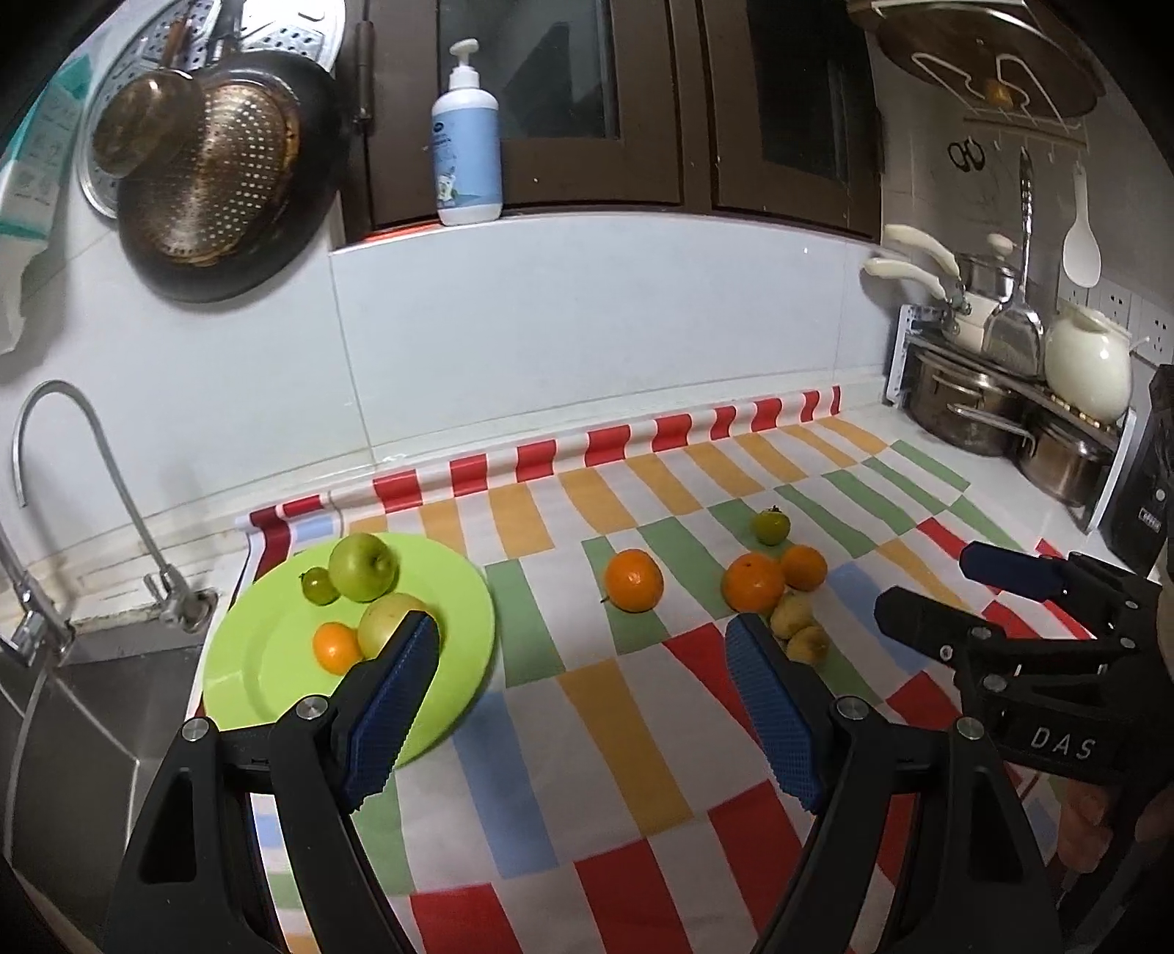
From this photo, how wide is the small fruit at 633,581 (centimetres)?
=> 3.8 centimetres
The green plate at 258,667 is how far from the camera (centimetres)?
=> 24.0 centimetres
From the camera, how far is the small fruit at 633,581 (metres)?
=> 0.277 metres
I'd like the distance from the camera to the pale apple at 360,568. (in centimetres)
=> 28.2 centimetres
